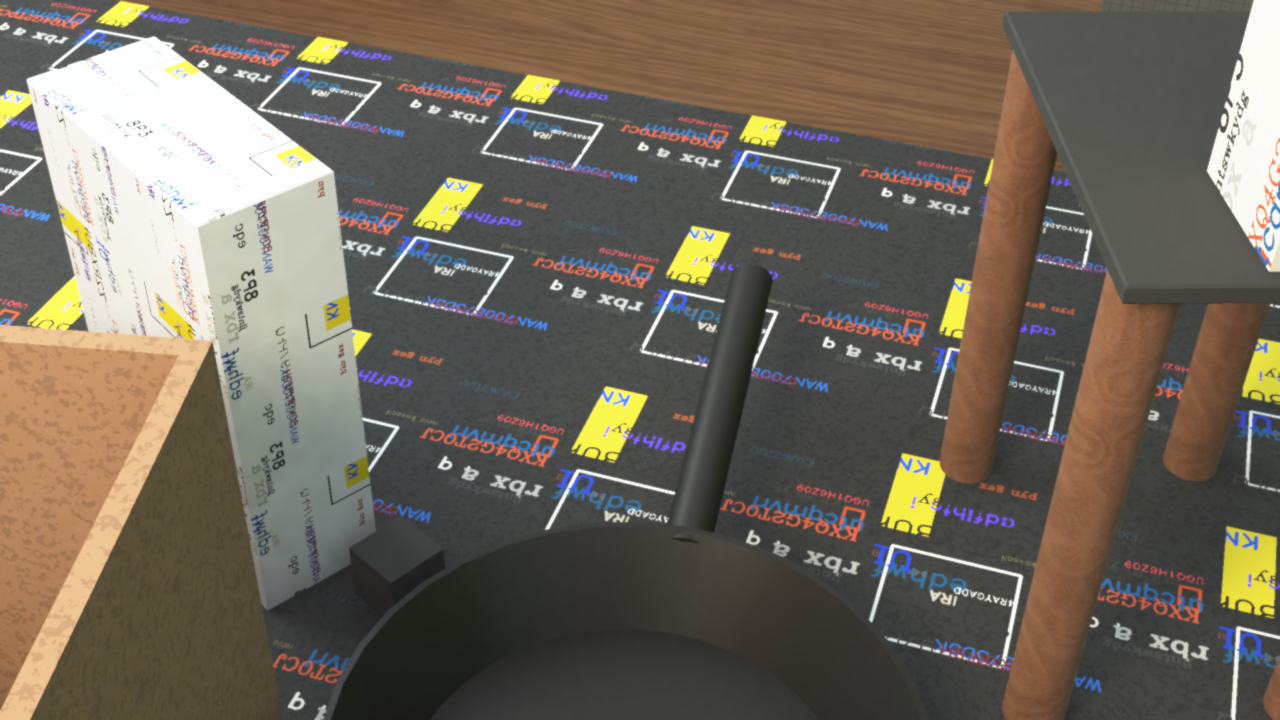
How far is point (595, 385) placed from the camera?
2.886 ft

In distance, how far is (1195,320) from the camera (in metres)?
0.934

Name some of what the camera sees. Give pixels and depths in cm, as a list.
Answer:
- block [393, 563]: 73.4 cm

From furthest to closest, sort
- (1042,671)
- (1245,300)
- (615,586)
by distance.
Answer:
(615,586) > (1042,671) > (1245,300)

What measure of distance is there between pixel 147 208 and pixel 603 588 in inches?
10.09

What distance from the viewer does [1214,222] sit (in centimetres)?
57.5

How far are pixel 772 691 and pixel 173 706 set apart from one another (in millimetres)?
275

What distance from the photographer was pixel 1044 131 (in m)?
0.697

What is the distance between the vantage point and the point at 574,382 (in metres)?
0.881

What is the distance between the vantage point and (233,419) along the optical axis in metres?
0.678

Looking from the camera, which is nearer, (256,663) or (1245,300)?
(1245,300)

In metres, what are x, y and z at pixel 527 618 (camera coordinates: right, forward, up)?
(-0.050, 0.731, -0.115)

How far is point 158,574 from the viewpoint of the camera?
516 millimetres

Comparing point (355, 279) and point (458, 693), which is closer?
point (458, 693)

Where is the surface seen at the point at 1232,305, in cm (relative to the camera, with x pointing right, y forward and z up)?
(27.5, 76.3, 2.5)

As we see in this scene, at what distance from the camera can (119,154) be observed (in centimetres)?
65.5

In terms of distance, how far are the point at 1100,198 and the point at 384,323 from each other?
0.454m

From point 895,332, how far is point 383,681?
375mm
